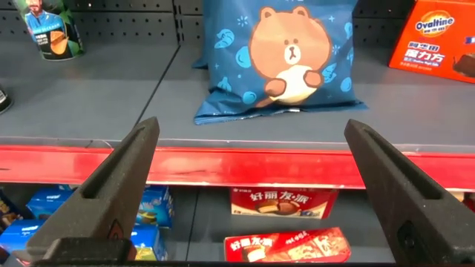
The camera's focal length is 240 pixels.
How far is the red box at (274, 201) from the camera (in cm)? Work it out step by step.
True span ~ 25.6 cm
Edge pixels: (230, 201), (332, 203)
Span in pixels = sqrt((332 - 230)**2 + (203 - 201)**2) = 102 px
Distance = focal length * true span / span in pixels = 240 * 25.6 / 102 = 60.2 cm
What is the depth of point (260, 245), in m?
0.49
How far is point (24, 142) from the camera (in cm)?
26.5
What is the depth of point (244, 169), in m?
0.26
